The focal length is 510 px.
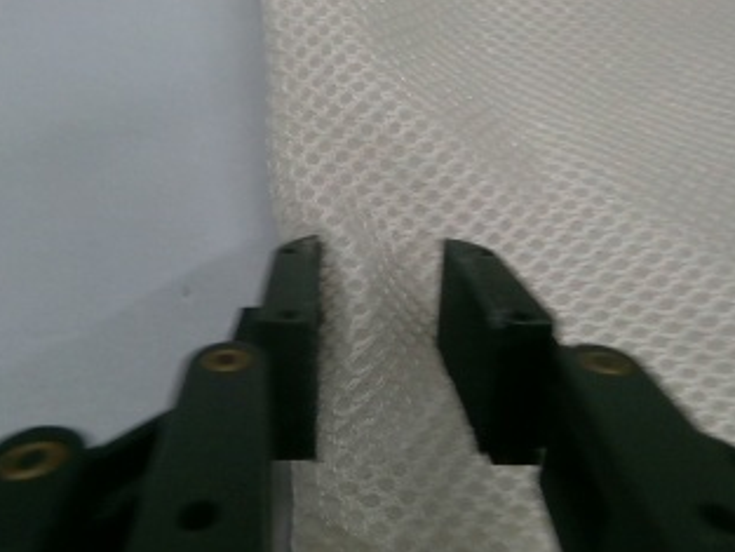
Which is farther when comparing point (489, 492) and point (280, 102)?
point (280, 102)

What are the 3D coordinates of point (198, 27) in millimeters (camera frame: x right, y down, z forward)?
(-58, -85, 169)

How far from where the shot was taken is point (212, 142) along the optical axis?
15.6cm

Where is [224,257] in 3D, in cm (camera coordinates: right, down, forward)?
(-4.1, -0.5, 14.4)

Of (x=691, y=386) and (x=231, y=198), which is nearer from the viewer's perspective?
(x=691, y=386)

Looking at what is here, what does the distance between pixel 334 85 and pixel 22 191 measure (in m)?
0.094

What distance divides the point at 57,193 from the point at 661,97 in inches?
7.70

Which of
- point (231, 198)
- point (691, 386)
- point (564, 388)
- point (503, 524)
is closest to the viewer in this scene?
point (564, 388)

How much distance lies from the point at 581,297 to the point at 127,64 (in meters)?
0.152

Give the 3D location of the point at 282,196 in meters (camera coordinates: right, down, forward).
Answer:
(-0.020, -0.019, 0.120)

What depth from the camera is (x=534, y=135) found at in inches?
6.33

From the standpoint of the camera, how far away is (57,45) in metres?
0.156

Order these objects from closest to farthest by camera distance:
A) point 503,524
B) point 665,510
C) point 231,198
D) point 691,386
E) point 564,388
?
point 665,510 → point 564,388 → point 503,524 → point 691,386 → point 231,198

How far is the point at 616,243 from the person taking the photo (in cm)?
13.7

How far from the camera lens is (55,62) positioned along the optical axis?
0.506 feet

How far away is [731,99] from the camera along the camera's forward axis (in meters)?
0.181

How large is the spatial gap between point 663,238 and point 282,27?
11.8 centimetres

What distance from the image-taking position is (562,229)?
0.137 meters

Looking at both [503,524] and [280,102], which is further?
[280,102]

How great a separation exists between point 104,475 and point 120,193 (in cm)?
10.6

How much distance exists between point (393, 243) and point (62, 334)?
9.0 centimetres

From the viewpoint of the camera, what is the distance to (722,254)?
14.2 centimetres

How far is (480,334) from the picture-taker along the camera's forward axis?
0.083 meters
